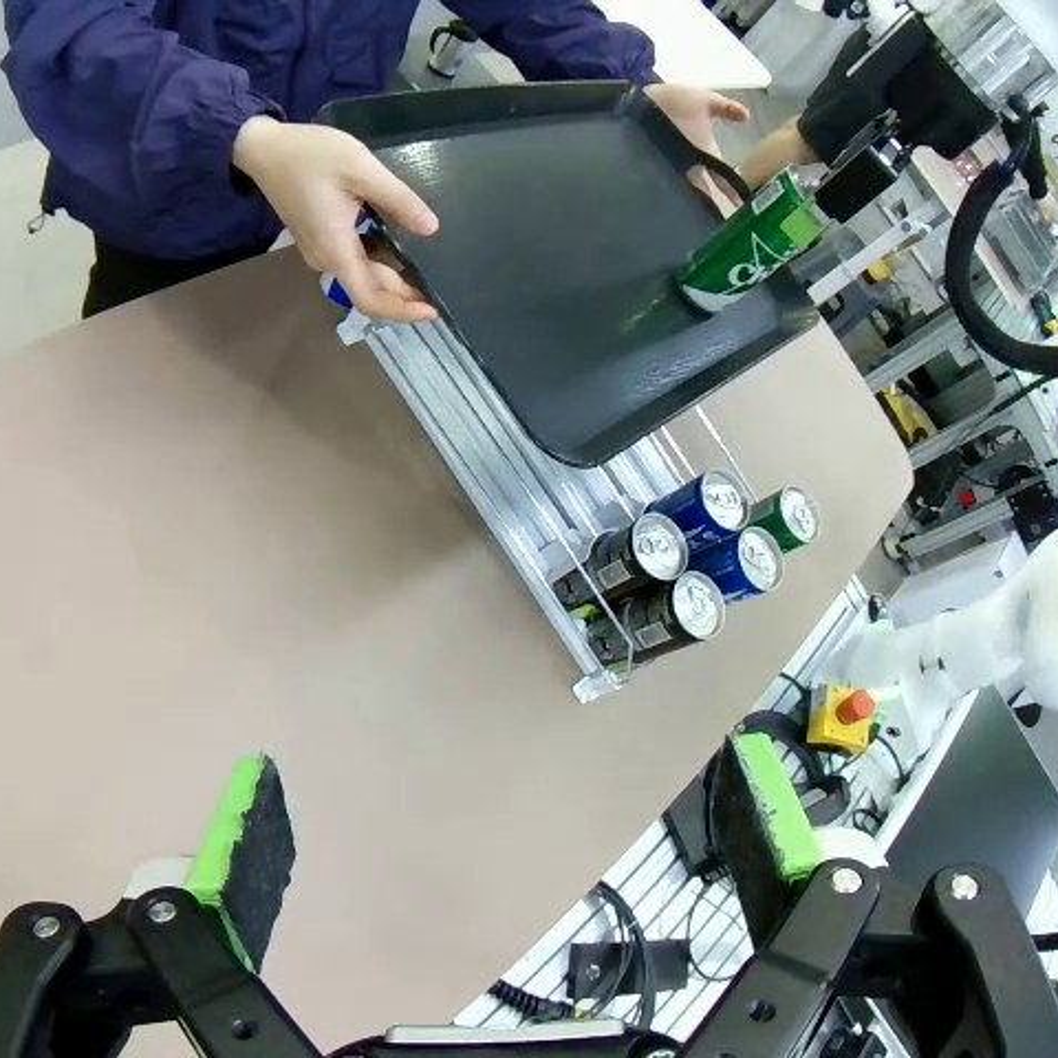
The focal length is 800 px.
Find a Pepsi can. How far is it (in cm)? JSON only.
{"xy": [710, 508], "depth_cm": 58.3}
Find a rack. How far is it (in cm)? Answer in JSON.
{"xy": [543, 508], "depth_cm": 68.6}
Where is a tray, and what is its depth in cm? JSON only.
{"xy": [567, 208], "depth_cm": 57.0}
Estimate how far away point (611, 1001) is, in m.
0.70
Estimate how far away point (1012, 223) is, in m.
1.71
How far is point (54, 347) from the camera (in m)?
0.55
